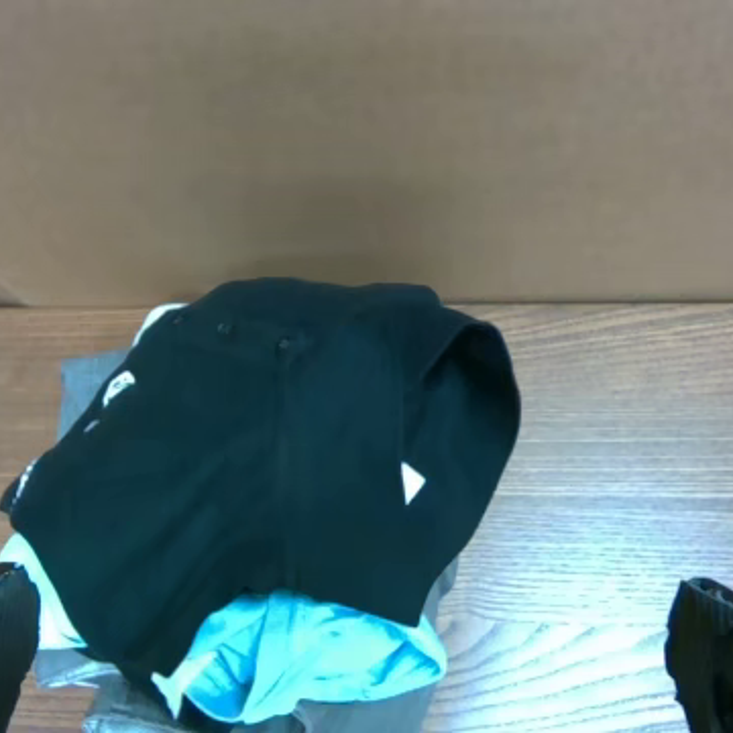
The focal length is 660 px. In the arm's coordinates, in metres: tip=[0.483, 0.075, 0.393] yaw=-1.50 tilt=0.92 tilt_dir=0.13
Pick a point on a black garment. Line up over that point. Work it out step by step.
Black garment: at (212, 491)
Going straight down, the gripper lands at: (394, 669)
Gap right in the picture: about -0.078 m
Gap up in the picture: about 0.071 m
Picture right, in the arm's axes = (cos(yaw), sin(yaw)) = (cos(-1.50), sin(-1.50)) = (0.071, -0.997)
Picture up, in the arm's axes = (-sin(yaw), cos(yaw)) = (0.997, 0.071)
Move = gap right * picture right + gap up * picture up = -0.078 * (0.071, -0.997) + 0.071 * (0.997, 0.071) = (0.065, 0.083) m
Goal = tip + move = (0.483, 0.075) + (0.065, 0.083) = (0.548, 0.158) m
Length of the move = sqrt(0.065^2 + 0.083^2) = 0.105 m
Lined up to begin with (within 0.02 m)? 0.105 >= 0.02, so no
